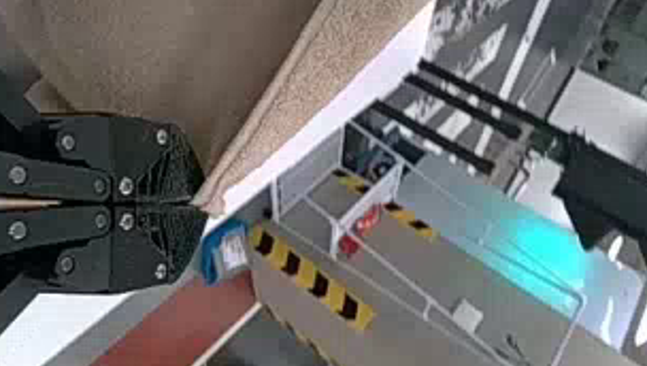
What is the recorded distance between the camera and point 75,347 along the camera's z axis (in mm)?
1891

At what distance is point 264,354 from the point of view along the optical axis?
3931 mm

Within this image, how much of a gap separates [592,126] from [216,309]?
911.8 centimetres

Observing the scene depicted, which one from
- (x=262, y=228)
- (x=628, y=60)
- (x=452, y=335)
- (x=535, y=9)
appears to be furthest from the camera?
(x=628, y=60)

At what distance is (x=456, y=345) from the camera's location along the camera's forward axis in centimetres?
210.0

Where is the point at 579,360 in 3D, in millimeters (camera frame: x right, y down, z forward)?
(1213, 842, 2050)

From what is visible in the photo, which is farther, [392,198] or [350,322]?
[392,198]

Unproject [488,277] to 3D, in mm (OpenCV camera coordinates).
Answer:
(860, 494, 2324)

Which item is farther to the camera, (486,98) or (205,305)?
(205,305)

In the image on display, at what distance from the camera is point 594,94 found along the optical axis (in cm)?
929.4

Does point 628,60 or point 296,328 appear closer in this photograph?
point 296,328

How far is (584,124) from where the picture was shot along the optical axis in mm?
9214

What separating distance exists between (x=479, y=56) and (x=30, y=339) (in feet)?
14.066

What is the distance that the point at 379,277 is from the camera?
7.569 feet

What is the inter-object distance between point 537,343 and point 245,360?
7.577ft

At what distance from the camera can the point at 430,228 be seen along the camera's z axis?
252.1 centimetres

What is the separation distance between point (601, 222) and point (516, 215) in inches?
25.81

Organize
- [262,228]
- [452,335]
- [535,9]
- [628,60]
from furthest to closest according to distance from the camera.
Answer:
[628,60], [535,9], [262,228], [452,335]

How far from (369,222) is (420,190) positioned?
1.754 feet

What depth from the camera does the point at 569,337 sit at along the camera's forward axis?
1974 millimetres

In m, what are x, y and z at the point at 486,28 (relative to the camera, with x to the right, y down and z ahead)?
(1.400, -1.322, 3.896)

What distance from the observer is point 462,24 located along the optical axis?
3.400 meters

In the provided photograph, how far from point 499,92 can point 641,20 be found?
4.816 meters
